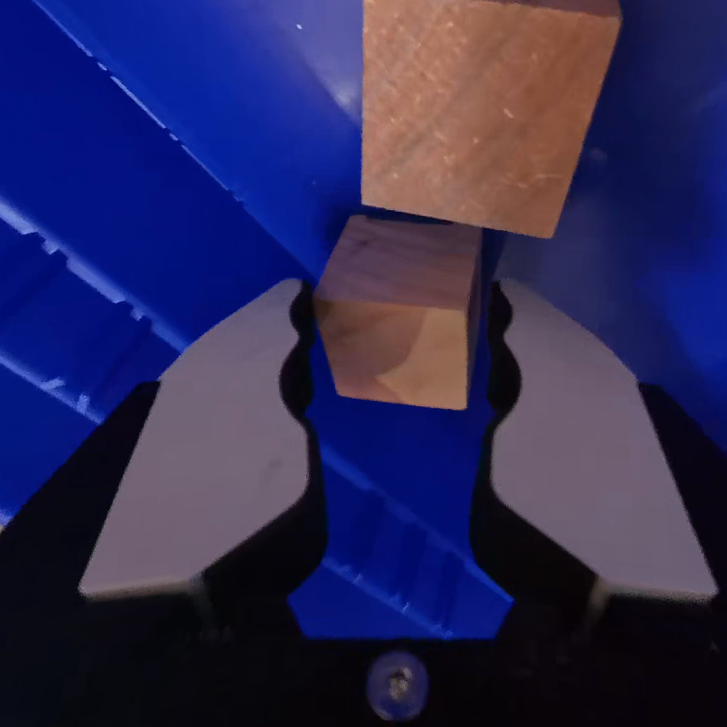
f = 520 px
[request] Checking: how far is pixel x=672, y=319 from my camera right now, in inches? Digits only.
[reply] 5.9
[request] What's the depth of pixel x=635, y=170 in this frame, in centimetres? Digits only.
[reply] 12.1
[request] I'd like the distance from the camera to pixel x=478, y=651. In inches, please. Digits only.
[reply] 2.1
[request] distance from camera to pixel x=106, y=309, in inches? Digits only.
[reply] 5.1
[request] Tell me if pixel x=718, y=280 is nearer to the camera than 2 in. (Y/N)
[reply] N
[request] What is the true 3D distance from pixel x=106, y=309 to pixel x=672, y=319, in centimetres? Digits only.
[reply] 15.6
